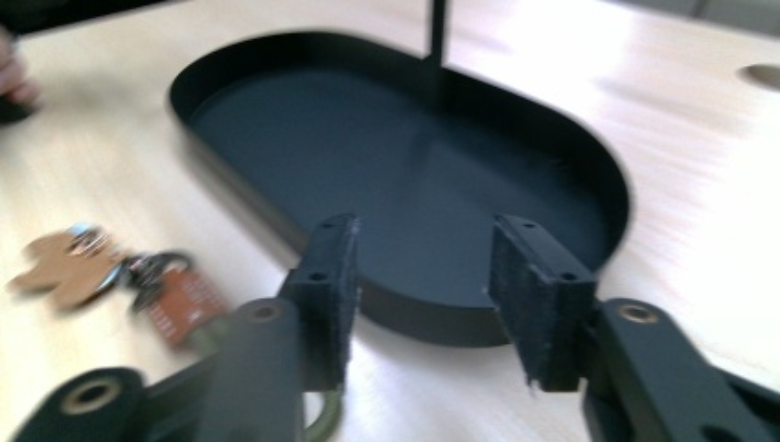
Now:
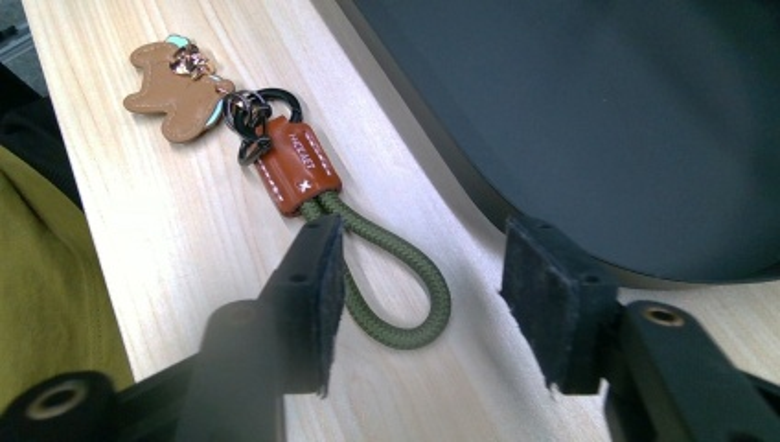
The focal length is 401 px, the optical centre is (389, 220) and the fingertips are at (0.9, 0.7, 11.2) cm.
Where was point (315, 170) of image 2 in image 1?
[204, 302]
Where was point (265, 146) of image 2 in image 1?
[157, 291]
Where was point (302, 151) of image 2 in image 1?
[193, 290]
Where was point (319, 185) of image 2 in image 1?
[208, 313]
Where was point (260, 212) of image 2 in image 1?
[146, 357]
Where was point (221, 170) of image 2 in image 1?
[109, 327]
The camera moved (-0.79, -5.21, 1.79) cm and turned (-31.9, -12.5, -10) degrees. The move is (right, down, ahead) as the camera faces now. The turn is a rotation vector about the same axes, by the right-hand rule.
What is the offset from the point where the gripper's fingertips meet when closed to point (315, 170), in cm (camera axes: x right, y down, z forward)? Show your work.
Same point in image 1: (204, 302)
Lens distortion: small
Corrected for the turn = (204, 302) rotated by (31.9, 12.5, 10) degrees = (304, 47)
Shift in y = 47 - 170 = -123 px
Pixels from centre = 47 - 220 = -173 px
Depth = (focal length * move down - pixels from centre * move ahead) / shift = (401 * (-5.21) - (-173) * 1.79) / (-123) = (-2089.21 - (-309.67)) / (-123) = -1779.54 / (-123) = 14.5 cm
Right of the camera = (x - centre x) * depth / focal length = (315 - 389) * 14.5 / 401 = -2.7 cm
Down from the camera = (y - centre y) * depth / focal length = (170 - 220) * 14.5 / 401 = -1.8 cm
From the fingertips = (right, down, depth) - fingertips = (-2.7, -1.8, 14.5) - (0.9, 0.7, 11.2) = (-3.6, -2.5, 3.3) cm
Between the fingers? no
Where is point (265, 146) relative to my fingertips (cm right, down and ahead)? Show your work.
Same point in image 1: (157, 291)
Lens distortion: small
Corrected for the turn = (157, 291) rotated by (31.9, 12.5, 10) degrees = (261, 29)
Shift in y = 29 - 146 = -117 px
Pixels from centre = 29 - 220 = -191 px
Depth = (focal length * move down - pixels from centre * move ahead) / shift = (401 * (-5.21) - (-191) * 1.79) / (-117) = (-2089.21 - (-341.89)) / (-117) = -1747.32 / (-117) = 14.9 cm
Right of the camera = (x - centre x) * depth / focal length = (265 - 389) * 14.9 / 401 = -4.6 cm
Down from the camera = (y - centre y) * depth / focal length = (146 - 220) * 14.9 / 401 = -2.7 cm
From the fingertips = (right, down, depth) - fingertips = (-4.6, -2.7, 14.9) - (0.9, 0.7, 11.2) = (-5.5, -3.4, 3.7) cm
Between the fingers? no
